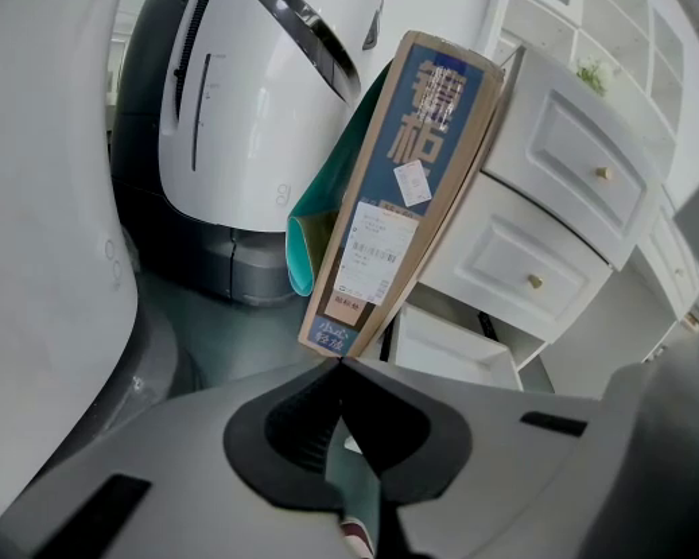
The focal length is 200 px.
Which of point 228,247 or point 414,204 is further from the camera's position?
point 228,247

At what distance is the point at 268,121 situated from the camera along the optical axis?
0.960 feet

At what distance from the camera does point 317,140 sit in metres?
0.360

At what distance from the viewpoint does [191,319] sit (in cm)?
45.1

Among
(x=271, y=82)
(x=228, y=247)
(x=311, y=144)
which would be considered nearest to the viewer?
(x=271, y=82)

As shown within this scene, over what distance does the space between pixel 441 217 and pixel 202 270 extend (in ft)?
1.770

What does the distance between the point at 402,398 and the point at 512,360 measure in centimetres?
57.4

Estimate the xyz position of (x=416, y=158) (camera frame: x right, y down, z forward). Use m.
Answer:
(0.098, -0.170, 0.254)

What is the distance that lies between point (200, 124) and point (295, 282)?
373mm

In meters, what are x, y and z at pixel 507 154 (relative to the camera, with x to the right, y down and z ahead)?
(0.229, -0.173, 0.221)

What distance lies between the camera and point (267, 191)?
0.372 metres

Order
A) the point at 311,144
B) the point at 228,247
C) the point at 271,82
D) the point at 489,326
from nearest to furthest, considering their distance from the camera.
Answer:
the point at 271,82 < the point at 311,144 < the point at 228,247 < the point at 489,326

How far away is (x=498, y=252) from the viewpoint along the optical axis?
311 millimetres

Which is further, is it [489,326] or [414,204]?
[489,326]

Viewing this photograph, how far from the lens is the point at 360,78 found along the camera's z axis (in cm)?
43.3

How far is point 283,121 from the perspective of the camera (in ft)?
0.994

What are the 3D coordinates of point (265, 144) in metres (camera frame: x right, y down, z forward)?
(-0.155, -0.252, 0.317)

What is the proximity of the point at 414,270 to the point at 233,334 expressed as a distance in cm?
45.9

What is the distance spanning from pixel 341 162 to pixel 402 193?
131 mm

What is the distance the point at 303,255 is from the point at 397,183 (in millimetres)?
217

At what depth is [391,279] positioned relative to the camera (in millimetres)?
368

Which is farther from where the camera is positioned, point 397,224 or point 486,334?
point 486,334

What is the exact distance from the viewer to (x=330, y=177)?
350mm
